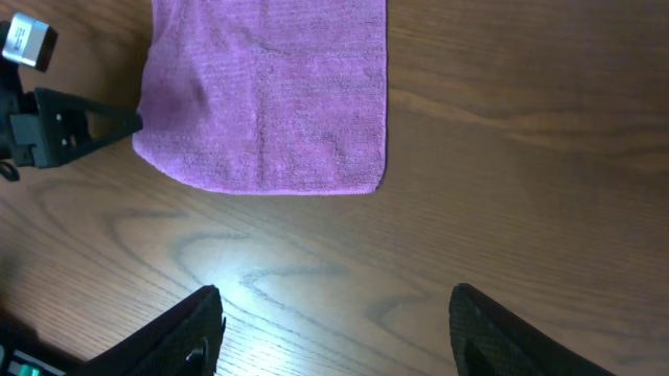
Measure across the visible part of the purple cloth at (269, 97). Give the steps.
Real size ≈ 29.3 cm
Edge pixels: (141, 97), (386, 97)
Size in pixels = 386 - 141 = 245 px
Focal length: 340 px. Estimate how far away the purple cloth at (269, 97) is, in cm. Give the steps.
Depth = focal length * real size / size in pixels = 340 * 29.3 / 245 = 40.7 cm
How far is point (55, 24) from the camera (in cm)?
44.4
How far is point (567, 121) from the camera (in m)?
0.333
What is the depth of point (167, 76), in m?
0.409
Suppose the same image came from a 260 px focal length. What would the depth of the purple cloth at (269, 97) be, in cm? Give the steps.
Depth = focal length * real size / size in pixels = 260 * 29.3 / 245 = 31.1 cm
